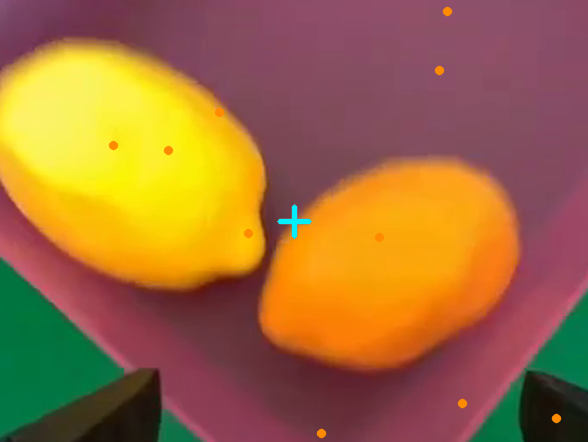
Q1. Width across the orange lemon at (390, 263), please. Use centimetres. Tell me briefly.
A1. The orange lemon at (390, 263): about 5.6 centimeters.

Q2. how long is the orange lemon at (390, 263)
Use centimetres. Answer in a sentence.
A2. I make the orange lemon at (390, 263) about 8.1 centimeters.

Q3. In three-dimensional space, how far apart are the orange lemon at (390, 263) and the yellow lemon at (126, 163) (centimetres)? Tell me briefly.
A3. approx 7.8 centimeters

